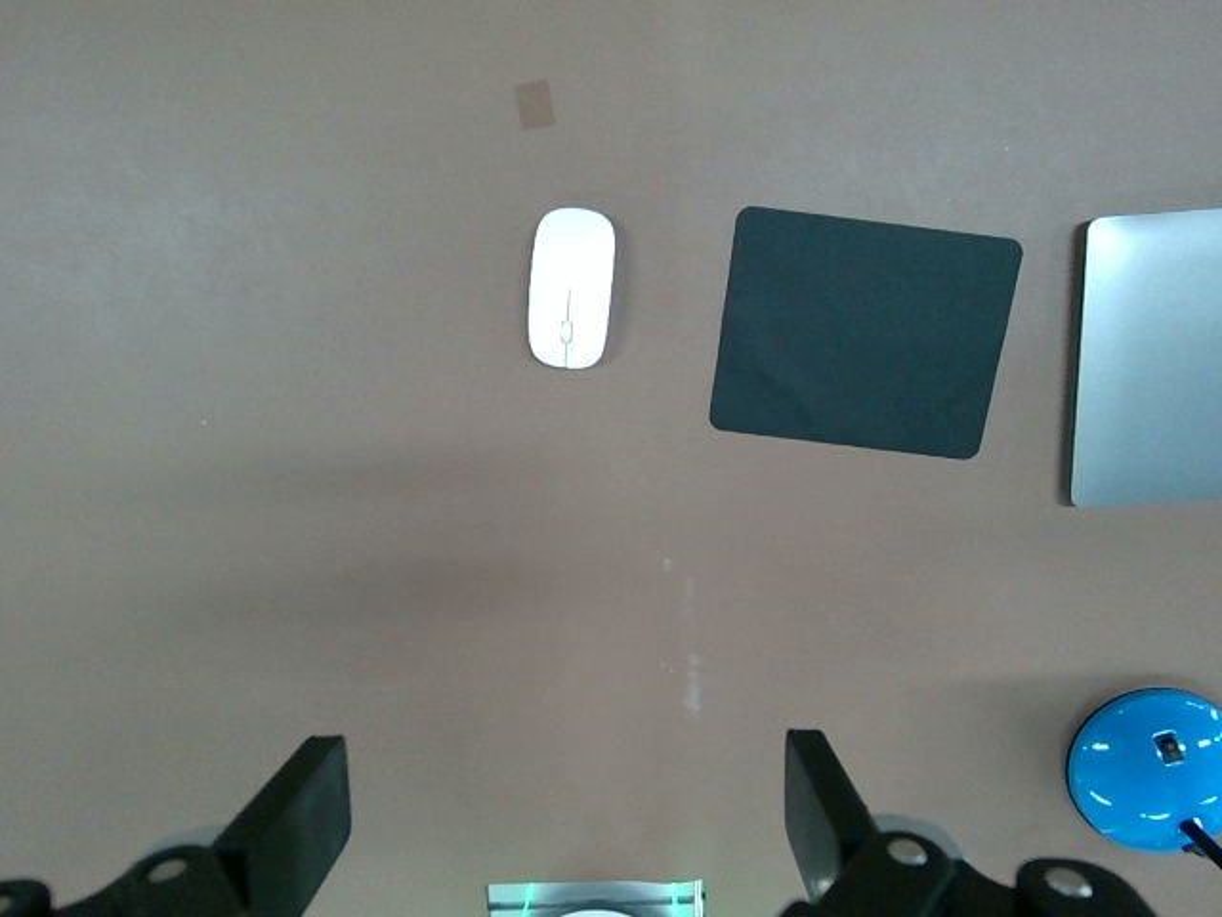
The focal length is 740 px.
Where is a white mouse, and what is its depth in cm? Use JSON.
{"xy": [575, 239], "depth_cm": 52.5}
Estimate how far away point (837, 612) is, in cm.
59.2
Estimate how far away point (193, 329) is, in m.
0.555
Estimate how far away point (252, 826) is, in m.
0.116
